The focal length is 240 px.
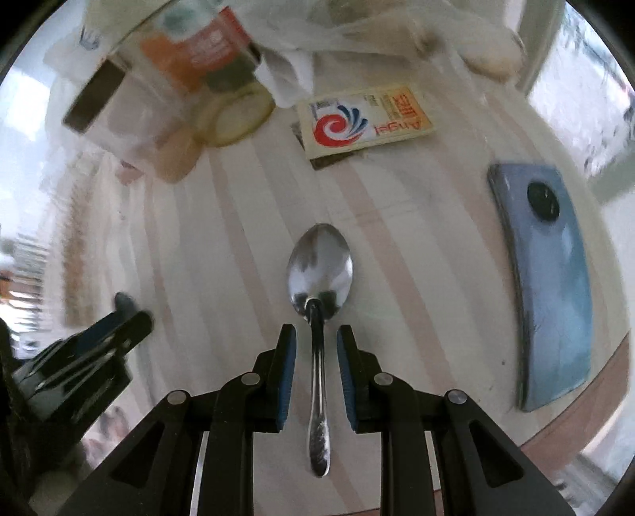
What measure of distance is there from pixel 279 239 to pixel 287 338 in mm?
61

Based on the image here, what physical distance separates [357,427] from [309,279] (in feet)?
0.245

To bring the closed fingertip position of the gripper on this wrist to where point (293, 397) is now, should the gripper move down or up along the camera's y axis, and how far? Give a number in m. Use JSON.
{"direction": "down", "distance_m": 0.033}

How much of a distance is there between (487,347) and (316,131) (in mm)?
160

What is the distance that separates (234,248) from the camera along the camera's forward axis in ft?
0.476

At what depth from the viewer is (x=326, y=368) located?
0.119 metres

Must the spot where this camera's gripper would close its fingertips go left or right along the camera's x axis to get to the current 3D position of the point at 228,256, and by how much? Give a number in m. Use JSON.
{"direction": "left", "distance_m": 0.056}

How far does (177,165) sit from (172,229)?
0.056 meters

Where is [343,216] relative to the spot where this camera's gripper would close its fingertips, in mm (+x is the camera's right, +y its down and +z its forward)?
(13, -66, 3)

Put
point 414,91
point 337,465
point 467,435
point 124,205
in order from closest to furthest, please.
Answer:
point 467,435 < point 337,465 < point 414,91 < point 124,205

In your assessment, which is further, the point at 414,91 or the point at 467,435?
the point at 414,91

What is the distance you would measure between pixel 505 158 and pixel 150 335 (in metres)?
0.285

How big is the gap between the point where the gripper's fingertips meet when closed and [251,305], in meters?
0.043

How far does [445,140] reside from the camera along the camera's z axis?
0.126 metres

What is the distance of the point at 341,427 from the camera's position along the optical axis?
4.37 inches

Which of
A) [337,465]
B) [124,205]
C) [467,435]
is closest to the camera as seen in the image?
[467,435]

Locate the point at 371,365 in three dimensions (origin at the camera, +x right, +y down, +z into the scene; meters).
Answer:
(0.020, 0.035, 0.085)

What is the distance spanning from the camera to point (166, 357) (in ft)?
0.475

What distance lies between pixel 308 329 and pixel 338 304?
0.022 m

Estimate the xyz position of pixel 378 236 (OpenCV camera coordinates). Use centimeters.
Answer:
(3.2, -1.8, 12.6)

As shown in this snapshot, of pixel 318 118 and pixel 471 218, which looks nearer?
pixel 471 218

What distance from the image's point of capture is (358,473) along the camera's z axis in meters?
0.103

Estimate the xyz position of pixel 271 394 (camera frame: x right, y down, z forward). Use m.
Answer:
(-0.015, 0.041, 0.072)

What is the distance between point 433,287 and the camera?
0.375 ft

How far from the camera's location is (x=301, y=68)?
13.7cm

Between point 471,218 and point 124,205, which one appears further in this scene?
point 124,205

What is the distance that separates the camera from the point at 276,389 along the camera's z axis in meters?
0.073
